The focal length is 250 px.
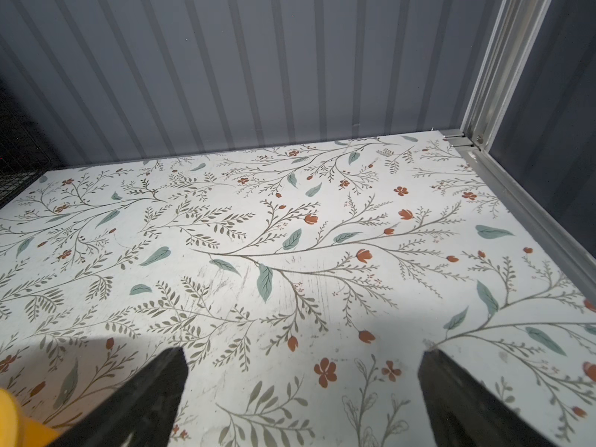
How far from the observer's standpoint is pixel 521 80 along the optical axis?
333mm

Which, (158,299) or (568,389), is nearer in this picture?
(568,389)

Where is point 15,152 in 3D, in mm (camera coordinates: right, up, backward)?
(-502, 118, -456)

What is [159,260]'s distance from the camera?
0.889 ft

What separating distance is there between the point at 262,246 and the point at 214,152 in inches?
10.28

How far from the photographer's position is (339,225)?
0.909ft

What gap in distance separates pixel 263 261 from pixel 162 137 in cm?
34.0

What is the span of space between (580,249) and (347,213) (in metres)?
0.252

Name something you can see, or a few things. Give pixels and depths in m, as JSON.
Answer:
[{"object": "floral-printed table covering", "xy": [229, 278], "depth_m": 0.245}]

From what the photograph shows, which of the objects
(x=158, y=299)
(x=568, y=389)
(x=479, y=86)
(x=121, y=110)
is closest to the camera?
(x=568, y=389)

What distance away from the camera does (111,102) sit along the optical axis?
41.6 cm

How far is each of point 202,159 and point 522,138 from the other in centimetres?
47.2

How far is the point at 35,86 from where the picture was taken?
1.320 feet

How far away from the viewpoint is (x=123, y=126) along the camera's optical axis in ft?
1.448

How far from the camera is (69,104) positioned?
0.419m

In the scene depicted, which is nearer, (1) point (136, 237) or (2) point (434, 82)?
(1) point (136, 237)

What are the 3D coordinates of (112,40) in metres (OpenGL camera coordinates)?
(-0.263, 0.244, -0.359)

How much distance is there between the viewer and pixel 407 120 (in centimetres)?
41.9
